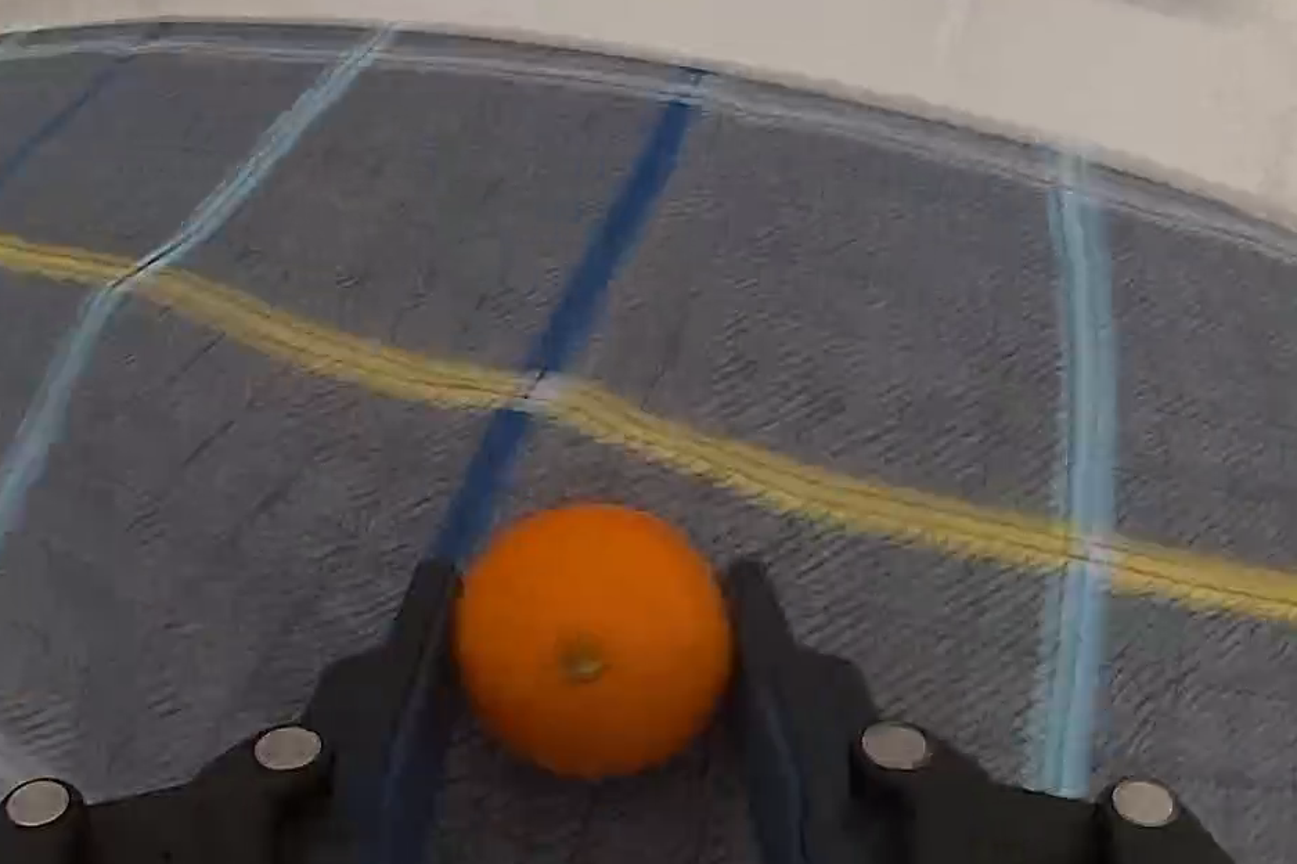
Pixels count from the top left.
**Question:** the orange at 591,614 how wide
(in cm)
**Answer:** ~3.2 centimetres

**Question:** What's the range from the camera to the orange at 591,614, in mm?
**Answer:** ~92 millimetres

